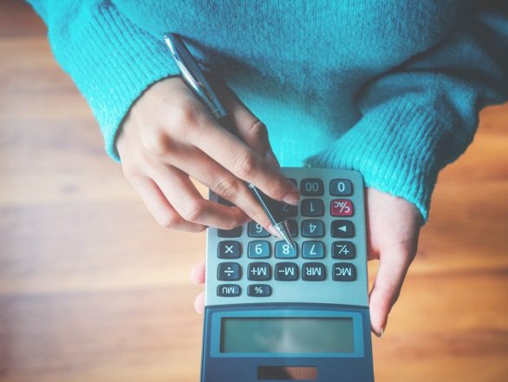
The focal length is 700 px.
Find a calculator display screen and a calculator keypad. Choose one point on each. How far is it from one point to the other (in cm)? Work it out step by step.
Calculator display screen: at (287, 334), depth: about 40.5 cm
Calculator keypad: at (312, 253), depth: about 41.8 cm
Gap in the image plane: about 4.8 cm
Depth gap = 41.8 - 40.5 = 1.3 cm
Straight-line distance = sqrt(gap in the image plane^2 + depth gap^2) = sqrt(4.8^2 + 1.3^2) = 5.0 cm
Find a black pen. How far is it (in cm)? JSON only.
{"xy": [220, 116], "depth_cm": 37.7}
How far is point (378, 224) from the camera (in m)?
0.42
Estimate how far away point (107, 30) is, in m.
0.38
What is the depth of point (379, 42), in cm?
37.0
